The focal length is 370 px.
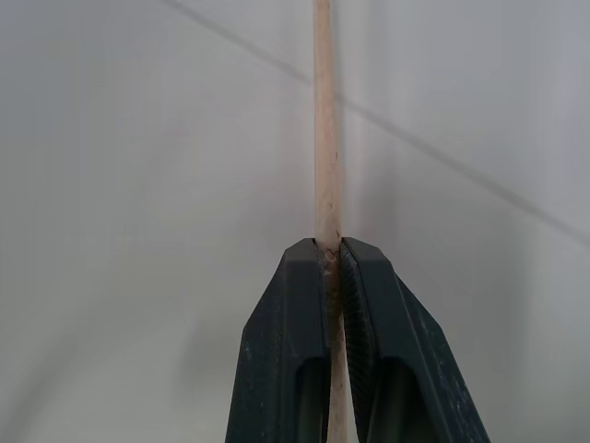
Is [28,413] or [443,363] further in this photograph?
[28,413]

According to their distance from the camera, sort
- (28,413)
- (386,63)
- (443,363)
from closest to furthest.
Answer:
1. (443,363)
2. (28,413)
3. (386,63)

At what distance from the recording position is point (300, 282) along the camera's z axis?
0.070m

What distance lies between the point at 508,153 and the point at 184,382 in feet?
0.441

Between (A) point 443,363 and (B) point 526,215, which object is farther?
(B) point 526,215

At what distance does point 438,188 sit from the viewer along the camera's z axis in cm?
12.7

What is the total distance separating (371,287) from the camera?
70mm

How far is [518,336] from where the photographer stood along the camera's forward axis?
0.113m

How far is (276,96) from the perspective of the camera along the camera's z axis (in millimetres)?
130

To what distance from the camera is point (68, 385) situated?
0.100m

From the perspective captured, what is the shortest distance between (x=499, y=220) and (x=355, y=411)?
0.289 feet

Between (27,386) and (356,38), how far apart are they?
15.7 centimetres

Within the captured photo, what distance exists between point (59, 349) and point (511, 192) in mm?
155

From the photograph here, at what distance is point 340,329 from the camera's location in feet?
0.287

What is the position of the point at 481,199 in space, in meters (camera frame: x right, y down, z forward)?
(0.066, -0.008, 0.128)

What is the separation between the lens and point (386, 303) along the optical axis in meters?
0.067

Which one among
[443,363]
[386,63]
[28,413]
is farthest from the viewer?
[386,63]

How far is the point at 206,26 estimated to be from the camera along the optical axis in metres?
0.139

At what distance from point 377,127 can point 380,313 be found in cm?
8.4

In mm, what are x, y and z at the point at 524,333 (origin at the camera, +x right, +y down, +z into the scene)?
(72, 35, 114)

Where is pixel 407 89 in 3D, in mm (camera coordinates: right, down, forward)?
(43, -50, 138)
